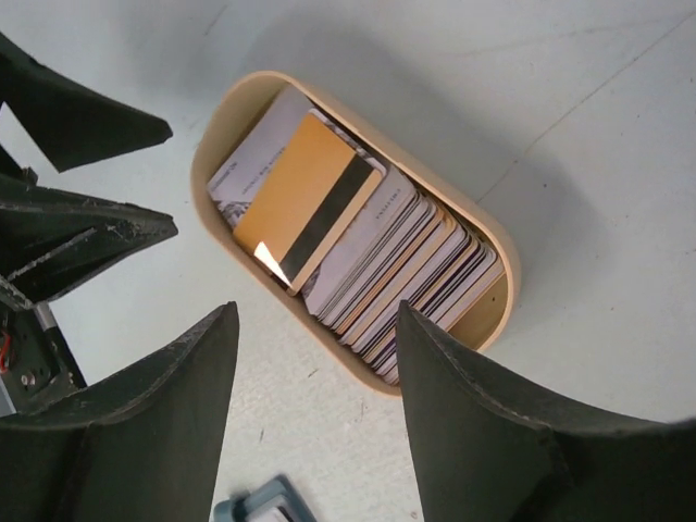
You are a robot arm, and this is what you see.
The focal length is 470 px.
How much is the distance from pixel [32, 195] to pixel [653, 137], in cm? Answer: 26.9 cm.
Pixel [211, 355]: how much farther than pixel [160, 432], in cm? Answer: 3.4 cm.
What's the distance from my viewpoint to pixel [653, 137], in cm? Answer: 20.8 cm.
Tell me the distance from the viewpoint to pixel [172, 148]. Give it in cm. Answer: 33.4 cm.
Work out how far pixel [397, 186] is from the camera's viewpoint. Give it in cm. Answer: 22.2 cm.
